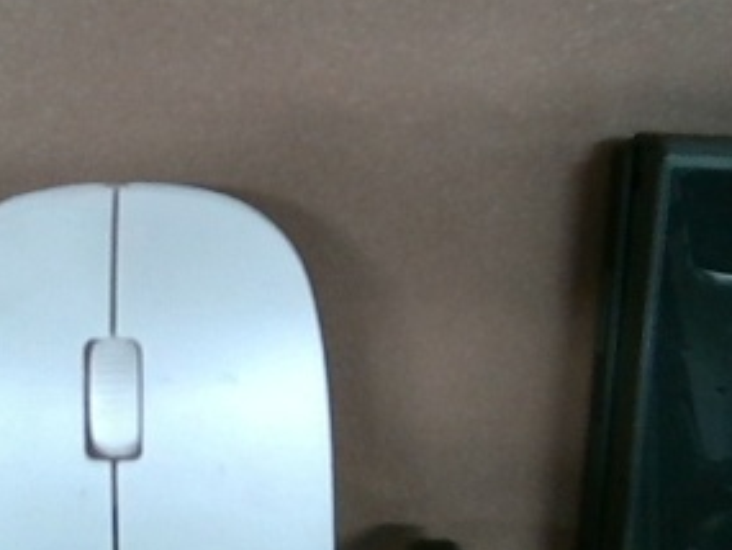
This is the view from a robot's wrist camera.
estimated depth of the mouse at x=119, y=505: 12.3 cm
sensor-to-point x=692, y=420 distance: 14.5 cm
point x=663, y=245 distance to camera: 14.0 cm
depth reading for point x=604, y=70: 14.5 cm
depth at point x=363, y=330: 14.7 cm
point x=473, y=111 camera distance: 14.4 cm
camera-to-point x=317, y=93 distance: 14.0 cm
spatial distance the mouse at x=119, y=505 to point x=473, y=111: 7.2 cm
